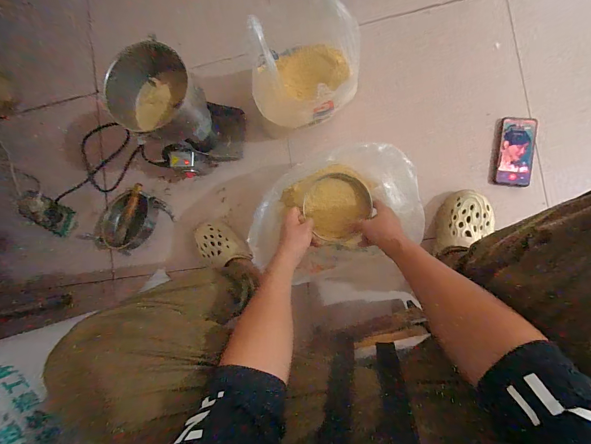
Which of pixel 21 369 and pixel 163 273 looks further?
pixel 163 273

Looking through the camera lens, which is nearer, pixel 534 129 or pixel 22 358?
pixel 22 358

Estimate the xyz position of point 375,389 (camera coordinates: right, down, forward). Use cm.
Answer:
(10.8, 22.7, 37.8)

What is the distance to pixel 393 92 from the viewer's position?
873 mm

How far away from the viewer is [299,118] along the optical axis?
0.74 m

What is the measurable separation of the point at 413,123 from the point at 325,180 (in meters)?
0.47

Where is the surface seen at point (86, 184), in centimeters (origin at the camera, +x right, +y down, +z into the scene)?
(-63.8, -11.4, 85.6)

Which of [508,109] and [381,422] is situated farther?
[508,109]

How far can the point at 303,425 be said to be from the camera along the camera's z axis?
320 mm

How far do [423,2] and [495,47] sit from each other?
240 mm

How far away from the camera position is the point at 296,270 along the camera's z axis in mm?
599

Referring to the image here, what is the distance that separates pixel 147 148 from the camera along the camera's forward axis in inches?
30.70

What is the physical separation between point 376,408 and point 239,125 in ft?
2.34

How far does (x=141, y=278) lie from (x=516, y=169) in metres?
1.00

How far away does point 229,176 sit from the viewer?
2.664ft

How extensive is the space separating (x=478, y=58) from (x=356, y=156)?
411 millimetres

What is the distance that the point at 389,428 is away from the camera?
1.094ft

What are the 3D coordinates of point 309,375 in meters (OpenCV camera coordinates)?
(0.020, 0.213, 0.388)

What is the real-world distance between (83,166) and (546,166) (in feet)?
4.13

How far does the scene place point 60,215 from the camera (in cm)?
80.3

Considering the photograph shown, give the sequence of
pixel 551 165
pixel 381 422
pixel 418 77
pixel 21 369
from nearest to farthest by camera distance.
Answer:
pixel 381 422, pixel 21 369, pixel 551 165, pixel 418 77

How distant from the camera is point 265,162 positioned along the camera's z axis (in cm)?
83.5

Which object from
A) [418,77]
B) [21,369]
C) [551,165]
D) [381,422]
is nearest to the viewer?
[381,422]
